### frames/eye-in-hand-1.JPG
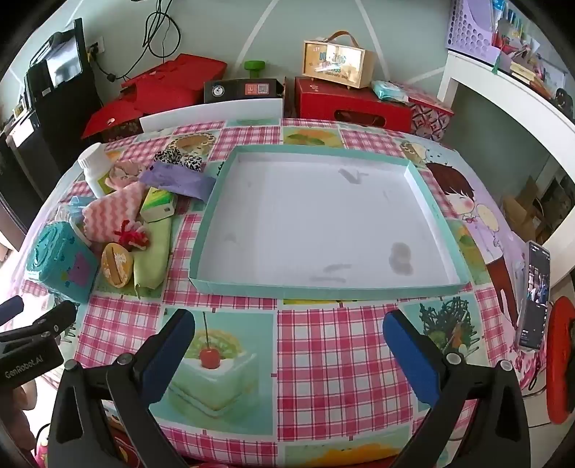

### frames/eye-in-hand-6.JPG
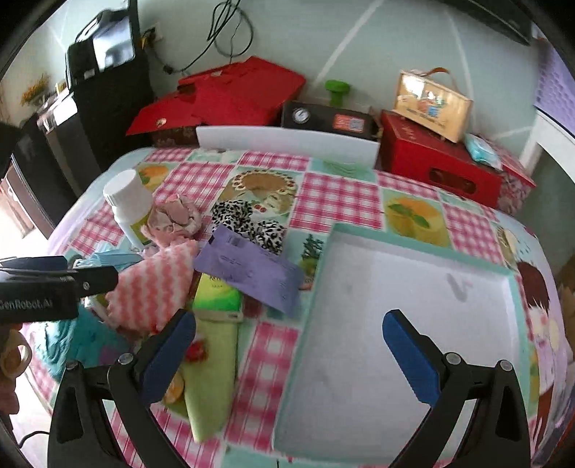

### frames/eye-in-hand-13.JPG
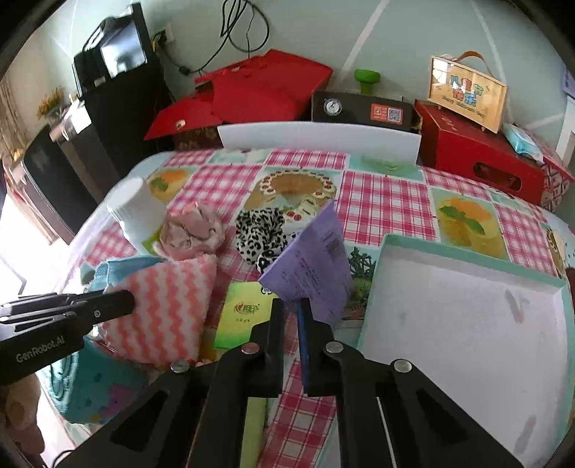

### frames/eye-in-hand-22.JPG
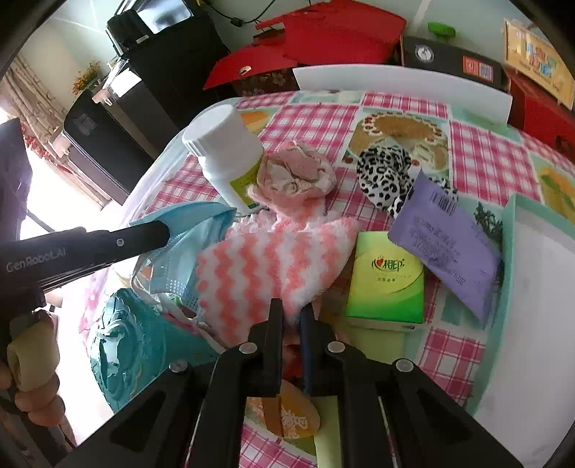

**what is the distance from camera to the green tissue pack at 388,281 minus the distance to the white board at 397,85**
-15.1 cm.

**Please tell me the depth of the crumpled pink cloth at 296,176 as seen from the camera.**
18.2 cm.

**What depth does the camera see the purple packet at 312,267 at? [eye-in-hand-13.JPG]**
12.4 cm.

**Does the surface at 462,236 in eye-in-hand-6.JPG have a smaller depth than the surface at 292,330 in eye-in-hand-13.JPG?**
No.

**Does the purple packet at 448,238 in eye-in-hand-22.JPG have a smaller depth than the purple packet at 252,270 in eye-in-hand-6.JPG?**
Yes.

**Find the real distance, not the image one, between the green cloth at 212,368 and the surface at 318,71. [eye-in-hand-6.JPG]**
72.4 cm.

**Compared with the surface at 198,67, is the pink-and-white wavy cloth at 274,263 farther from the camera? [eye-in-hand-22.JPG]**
No.

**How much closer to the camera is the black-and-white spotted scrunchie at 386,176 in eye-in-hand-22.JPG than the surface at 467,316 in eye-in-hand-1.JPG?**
3.7 cm.

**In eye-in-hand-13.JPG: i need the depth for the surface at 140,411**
3.9 cm.

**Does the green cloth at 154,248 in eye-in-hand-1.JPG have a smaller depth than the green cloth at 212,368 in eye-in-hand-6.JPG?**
No.

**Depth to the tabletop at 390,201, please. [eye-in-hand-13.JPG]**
24.8 cm.

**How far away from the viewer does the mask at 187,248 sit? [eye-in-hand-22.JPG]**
13.6 cm.

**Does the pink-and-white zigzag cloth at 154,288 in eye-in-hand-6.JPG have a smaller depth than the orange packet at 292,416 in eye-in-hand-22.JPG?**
No.

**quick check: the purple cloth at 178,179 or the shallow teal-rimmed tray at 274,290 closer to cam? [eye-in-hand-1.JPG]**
The shallow teal-rimmed tray.

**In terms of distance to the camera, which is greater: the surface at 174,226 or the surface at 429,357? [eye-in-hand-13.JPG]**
The surface at 174,226.

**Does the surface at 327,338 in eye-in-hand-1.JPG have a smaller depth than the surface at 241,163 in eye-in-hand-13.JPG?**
Yes.

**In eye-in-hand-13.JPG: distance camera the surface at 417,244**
17.6 cm.

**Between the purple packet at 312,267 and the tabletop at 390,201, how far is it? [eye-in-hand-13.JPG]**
17.7 cm.

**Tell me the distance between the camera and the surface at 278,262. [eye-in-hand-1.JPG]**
22.4 cm.

